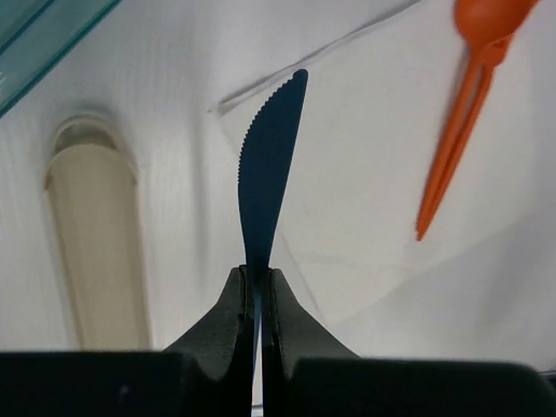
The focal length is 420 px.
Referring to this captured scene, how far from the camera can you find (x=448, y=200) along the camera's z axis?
32.6 cm

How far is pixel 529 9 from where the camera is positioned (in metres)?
0.252

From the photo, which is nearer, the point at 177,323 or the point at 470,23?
the point at 470,23

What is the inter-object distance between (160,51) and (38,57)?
0.090m

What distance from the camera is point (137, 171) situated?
253 millimetres

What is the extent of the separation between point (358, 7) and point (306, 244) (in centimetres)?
15.6

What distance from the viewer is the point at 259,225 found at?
13.2 centimetres

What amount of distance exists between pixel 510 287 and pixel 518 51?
0.689 feet

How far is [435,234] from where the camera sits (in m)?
0.337

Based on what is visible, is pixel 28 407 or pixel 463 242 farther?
pixel 463 242

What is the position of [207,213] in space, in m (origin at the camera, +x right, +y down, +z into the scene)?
(-0.046, 0.004, 0.278)

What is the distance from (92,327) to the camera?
286 millimetres

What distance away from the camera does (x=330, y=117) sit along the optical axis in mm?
272

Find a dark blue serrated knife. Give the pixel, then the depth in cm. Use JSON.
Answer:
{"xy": [267, 176], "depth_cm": 12.5}

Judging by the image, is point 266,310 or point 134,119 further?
point 134,119

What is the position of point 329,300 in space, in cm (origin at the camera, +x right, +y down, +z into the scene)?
(4.1, 7.3, 33.7)

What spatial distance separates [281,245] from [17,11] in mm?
204

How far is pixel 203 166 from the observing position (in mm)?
263
